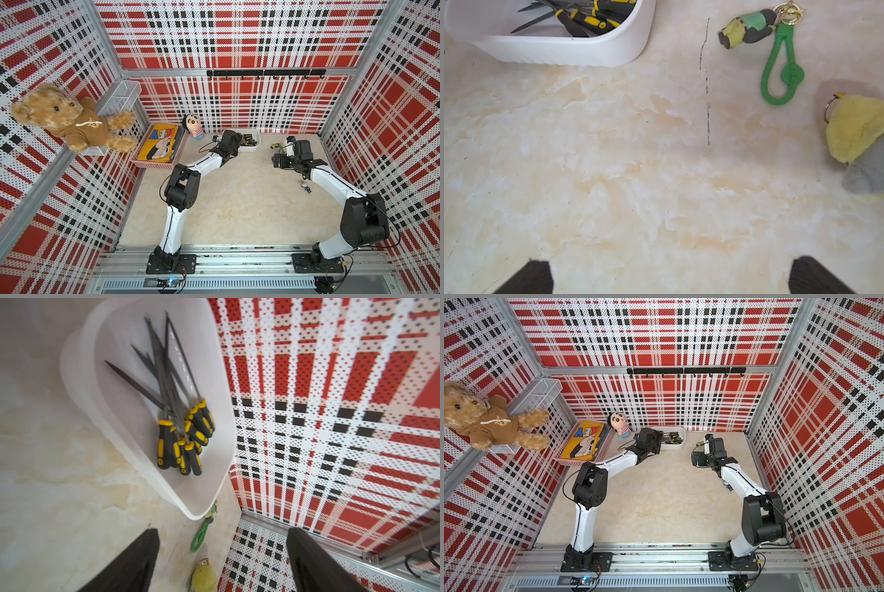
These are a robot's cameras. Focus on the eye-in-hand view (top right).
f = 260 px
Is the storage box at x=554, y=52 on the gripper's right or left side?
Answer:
left
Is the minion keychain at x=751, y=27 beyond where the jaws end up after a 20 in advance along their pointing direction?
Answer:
no
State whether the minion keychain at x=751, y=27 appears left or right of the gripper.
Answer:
right
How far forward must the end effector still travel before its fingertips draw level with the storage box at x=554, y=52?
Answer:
230 mm
